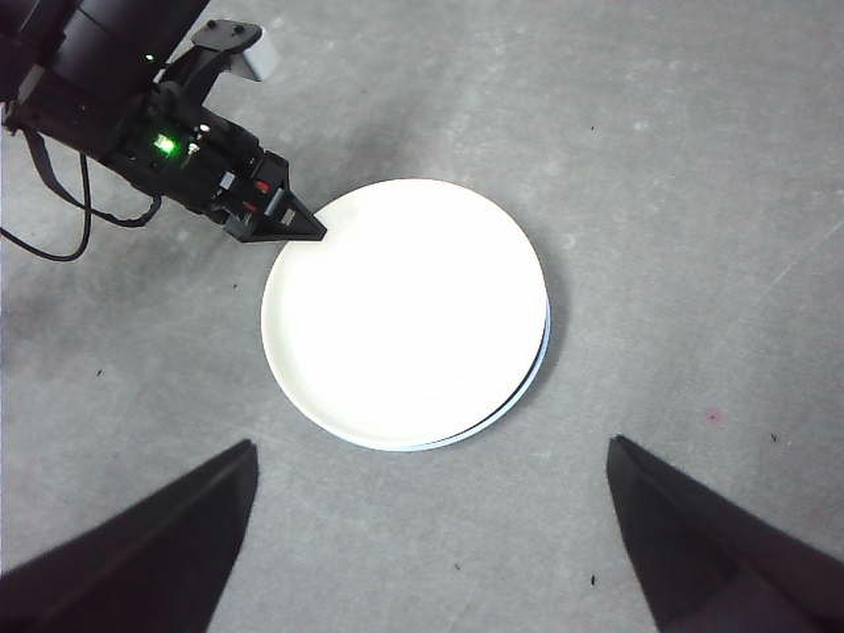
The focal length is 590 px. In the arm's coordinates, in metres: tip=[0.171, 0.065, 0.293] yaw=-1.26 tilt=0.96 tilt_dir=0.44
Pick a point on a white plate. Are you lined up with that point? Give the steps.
White plate: at (402, 322)
Where the gripper would land, going straight down: (513, 618)
Gap right in the image ≈ -0.068 m
Gap up in the image ≈ 0.199 m
Image right, in the arm's axes = (cos(yaw), sin(yaw)) = (cos(-1.26), sin(-1.26)) = (0.306, -0.952)
Image up, in the arm's axes = (-sin(yaw), cos(yaw)) = (0.952, 0.306)
Move = gap right × image right + gap up × image up = -0.068 × (0.306, -0.952) + 0.199 × (0.952, 0.306) = (0.169, 0.126) m
Goal = tip + move = (0.171, 0.065) + (0.169, 0.126) = (0.340, 0.191) m
Length of the move = √(0.169² + 0.126²) = 0.211 m
Lined up (within 0.02 m)? 0.211 ≥ 0.02, so no
